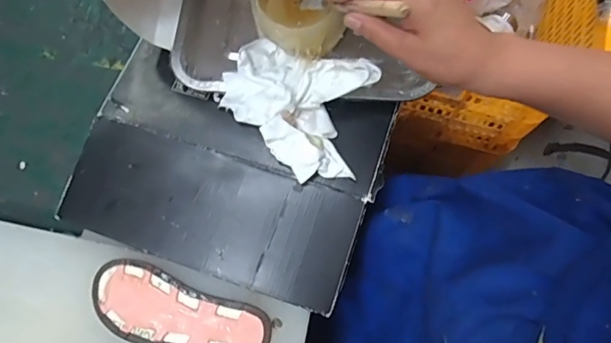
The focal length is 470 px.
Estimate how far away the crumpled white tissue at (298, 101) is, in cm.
47.8
